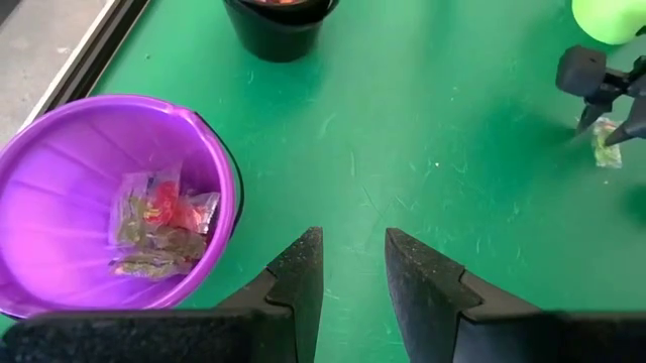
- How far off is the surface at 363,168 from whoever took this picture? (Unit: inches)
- 15.6 inches.
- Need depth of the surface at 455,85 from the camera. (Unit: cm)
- 44.1 centimeters.
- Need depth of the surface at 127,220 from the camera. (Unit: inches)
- 11.9 inches.
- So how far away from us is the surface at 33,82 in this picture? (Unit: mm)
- 1203 millimeters.
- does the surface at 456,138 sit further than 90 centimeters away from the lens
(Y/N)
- N.
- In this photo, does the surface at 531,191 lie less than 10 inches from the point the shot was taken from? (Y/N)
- N.
